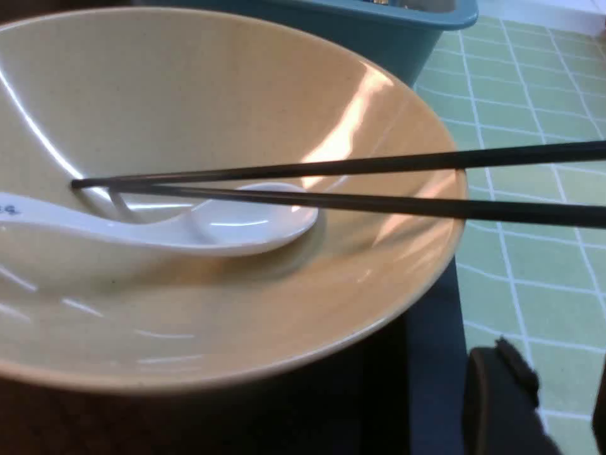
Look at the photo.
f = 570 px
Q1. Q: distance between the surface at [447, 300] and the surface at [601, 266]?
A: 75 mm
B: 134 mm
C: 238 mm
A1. B

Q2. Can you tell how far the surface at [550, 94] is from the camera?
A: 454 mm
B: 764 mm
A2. A

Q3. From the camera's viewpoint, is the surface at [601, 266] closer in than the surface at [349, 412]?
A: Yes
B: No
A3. B

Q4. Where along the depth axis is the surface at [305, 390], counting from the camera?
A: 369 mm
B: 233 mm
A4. B

